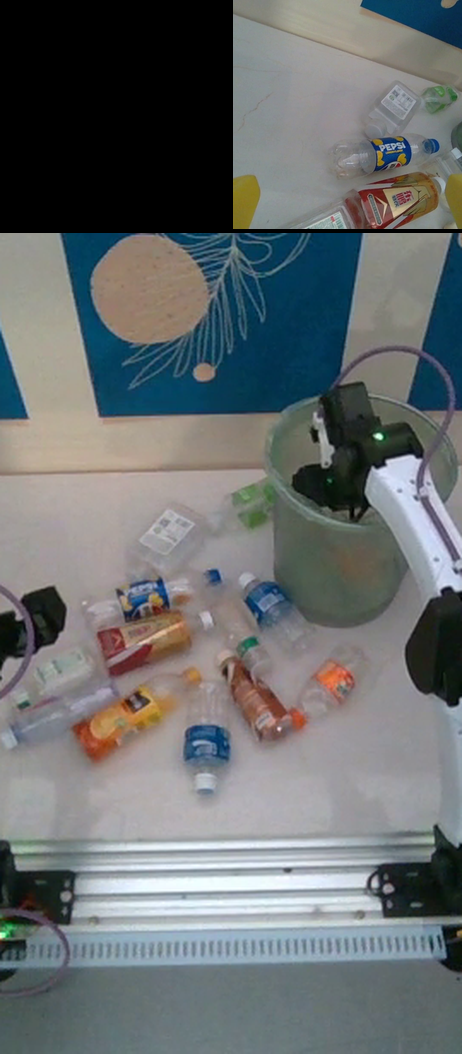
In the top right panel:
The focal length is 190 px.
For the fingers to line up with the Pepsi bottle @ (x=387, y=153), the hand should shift 6.0 centimeters right.
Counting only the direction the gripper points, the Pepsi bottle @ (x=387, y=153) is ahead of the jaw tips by 18.2 centimeters.
